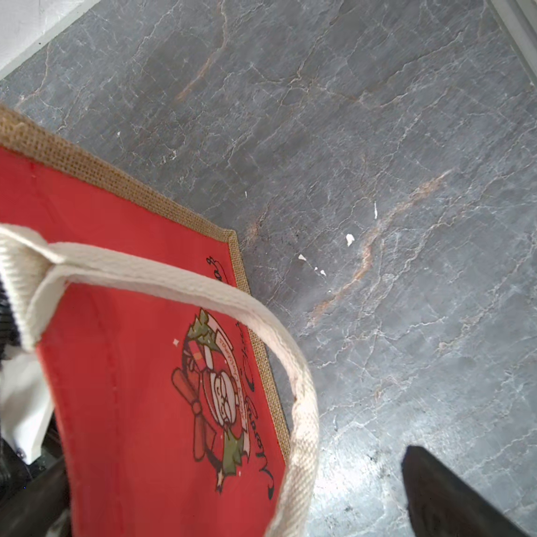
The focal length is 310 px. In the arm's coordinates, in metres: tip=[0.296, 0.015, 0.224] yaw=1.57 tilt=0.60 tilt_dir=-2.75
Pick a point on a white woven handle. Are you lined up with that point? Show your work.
White woven handle: pixel (37, 267)
Spot straight below the gripper: (313, 357)
Error right in the image ≈ -0.055 m
Error up in the image ≈ 0.052 m
Image right, in the arm's axes = (cos(yaw), sin(yaw)) = (cos(1.57), sin(1.57)) = (0.001, 1.000)
Image up, in the arm's axes = (-sin(yaw), cos(yaw)) = (-1.000, 0.001)
Move = error right * image right + error up * image up = -0.055 * (0.001, 1.000) + 0.052 * (-1.000, 0.001) = (-0.052, -0.055) m
Target = tip + move = (0.296, 0.015) + (-0.052, -0.055) = (0.244, -0.040) m
Distance to move = sqrt((-0.052)^2 + (-0.055)^2) = 0.076 m
Lined up (within 0.02 m)? 0.076 >= 0.02, so no
